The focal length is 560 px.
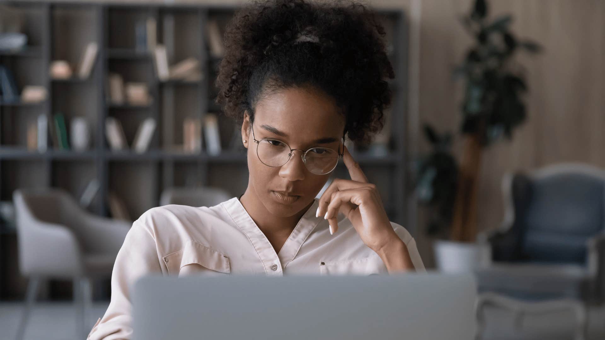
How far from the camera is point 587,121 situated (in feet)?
16.9

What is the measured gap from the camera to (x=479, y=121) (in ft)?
14.6

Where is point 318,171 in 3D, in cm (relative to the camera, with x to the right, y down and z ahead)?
(3, 0, 112)

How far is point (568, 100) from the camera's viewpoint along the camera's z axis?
5.11 meters

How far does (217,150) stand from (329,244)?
3.51 meters

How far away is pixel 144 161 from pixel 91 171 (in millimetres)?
440

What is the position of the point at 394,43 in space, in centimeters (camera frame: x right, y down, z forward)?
(78, -108, 482)

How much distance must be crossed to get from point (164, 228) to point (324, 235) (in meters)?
0.34

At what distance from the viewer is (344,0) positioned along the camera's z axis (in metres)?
1.37

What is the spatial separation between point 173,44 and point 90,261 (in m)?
2.22

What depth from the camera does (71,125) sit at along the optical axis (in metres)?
4.66

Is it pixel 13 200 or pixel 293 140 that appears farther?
pixel 13 200

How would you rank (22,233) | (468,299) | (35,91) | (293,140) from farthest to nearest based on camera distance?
(35,91)
(22,233)
(293,140)
(468,299)

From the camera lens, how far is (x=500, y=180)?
5078 millimetres

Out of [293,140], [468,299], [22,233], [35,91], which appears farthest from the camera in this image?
[35,91]

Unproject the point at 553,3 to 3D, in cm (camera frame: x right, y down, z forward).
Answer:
(227, -151, 510)

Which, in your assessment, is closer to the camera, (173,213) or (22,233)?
(173,213)

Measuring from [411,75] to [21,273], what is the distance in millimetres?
3746

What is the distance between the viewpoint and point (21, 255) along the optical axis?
334 cm

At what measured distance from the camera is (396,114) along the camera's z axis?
15.8 feet

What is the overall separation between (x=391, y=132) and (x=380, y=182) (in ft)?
1.47

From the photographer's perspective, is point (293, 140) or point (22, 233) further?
point (22, 233)

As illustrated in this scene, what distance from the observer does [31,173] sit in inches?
185
